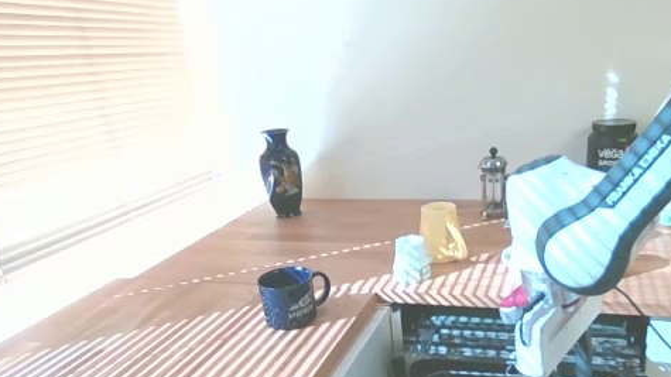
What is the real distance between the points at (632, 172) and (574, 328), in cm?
29.0
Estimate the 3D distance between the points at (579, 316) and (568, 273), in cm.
21.1
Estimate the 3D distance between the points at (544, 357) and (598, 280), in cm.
16.3
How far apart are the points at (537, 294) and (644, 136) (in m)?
0.260
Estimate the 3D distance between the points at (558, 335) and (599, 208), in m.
0.228
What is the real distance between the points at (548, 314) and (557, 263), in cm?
13.7
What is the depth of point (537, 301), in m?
0.706
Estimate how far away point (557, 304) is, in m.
0.722
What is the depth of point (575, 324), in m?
0.762
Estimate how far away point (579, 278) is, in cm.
57.9
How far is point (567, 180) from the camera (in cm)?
66.2
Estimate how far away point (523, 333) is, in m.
0.688
